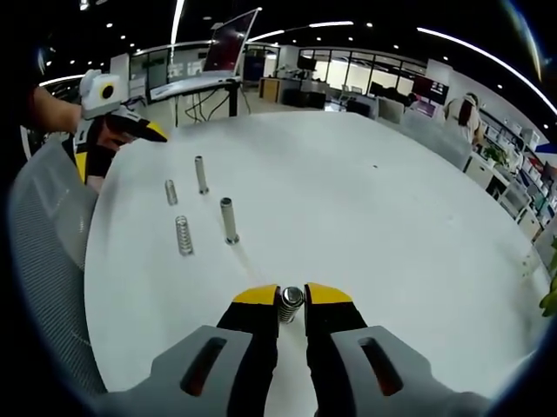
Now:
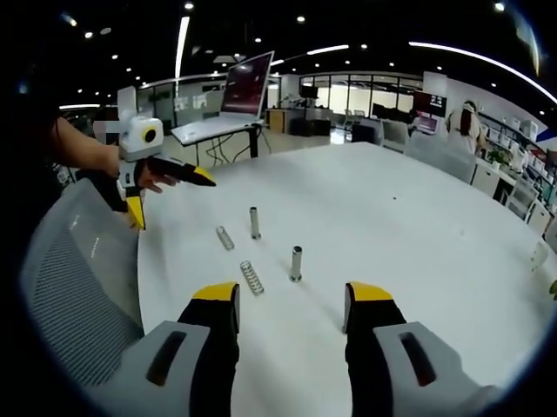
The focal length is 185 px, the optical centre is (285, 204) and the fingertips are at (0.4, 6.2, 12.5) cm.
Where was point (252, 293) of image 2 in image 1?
[180, 253]
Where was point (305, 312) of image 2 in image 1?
[234, 283]
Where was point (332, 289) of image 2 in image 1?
[273, 259]
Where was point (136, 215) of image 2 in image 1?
[80, 169]
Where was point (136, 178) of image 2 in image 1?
[92, 135]
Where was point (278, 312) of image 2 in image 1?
[202, 278]
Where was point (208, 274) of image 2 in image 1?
[147, 231]
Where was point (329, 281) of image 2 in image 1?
[272, 249]
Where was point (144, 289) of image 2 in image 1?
[89, 246]
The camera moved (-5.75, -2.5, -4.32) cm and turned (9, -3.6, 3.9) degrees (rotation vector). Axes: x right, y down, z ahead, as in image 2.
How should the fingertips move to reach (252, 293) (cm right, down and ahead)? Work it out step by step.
Same point in image 1: (180, 253)
Lens distortion: too large to triangulate
Depth by eye ≈ 21.6 cm
Right of the camera ≈ -4.2 cm
Down from the camera ≈ 11.4 cm
From the fingertips = (right, down, depth) − fingertips = (-4.2, 11.4, 21.6) − (0.4, 6.2, 12.5) = (-4.6, 5.2, 9.1) cm
Between the fingers? no
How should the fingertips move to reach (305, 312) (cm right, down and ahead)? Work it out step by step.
Same point in image 1: (234, 283)
Lens distortion: too large to triangulate
Depth by eye ≈ 19.3 cm
Right of the camera ≈ 2.4 cm
Down from the camera ≈ 12.8 cm
From the fingertips = (right, down, depth) − fingertips = (2.4, 12.8, 19.3) − (0.4, 6.2, 12.5) = (2.0, 6.6, 6.8) cm
Between the fingers? no
